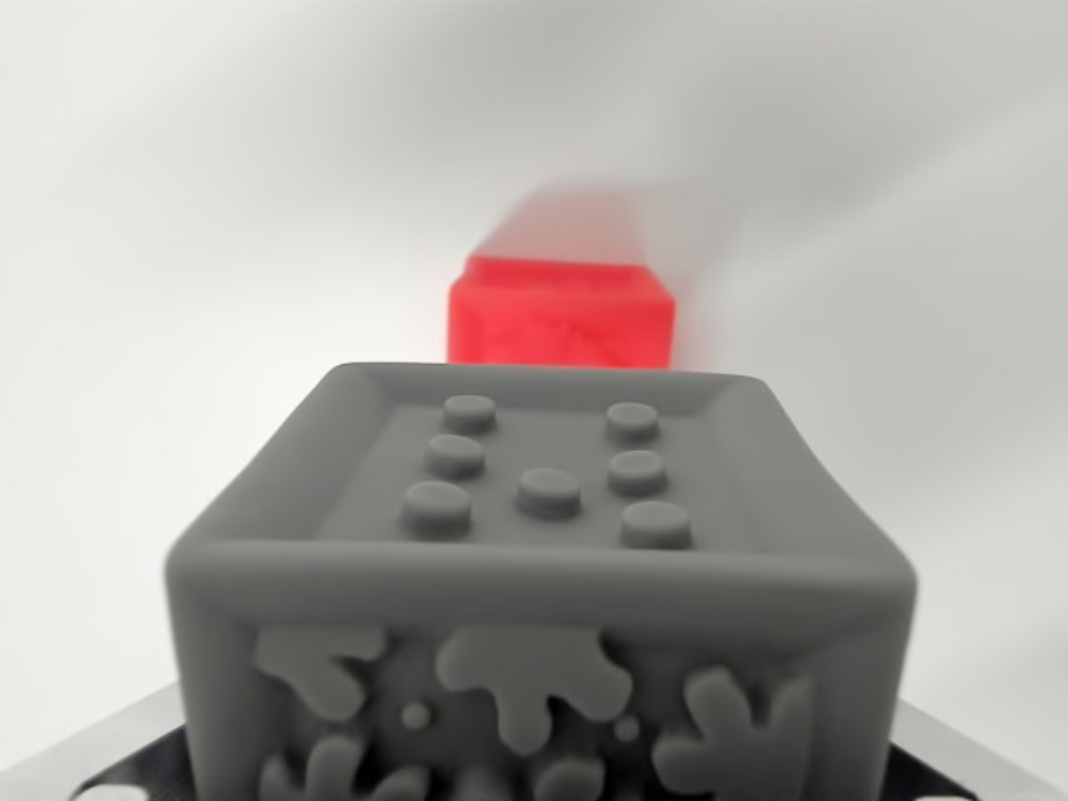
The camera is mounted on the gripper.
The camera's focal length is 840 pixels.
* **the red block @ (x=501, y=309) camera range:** 20 cm
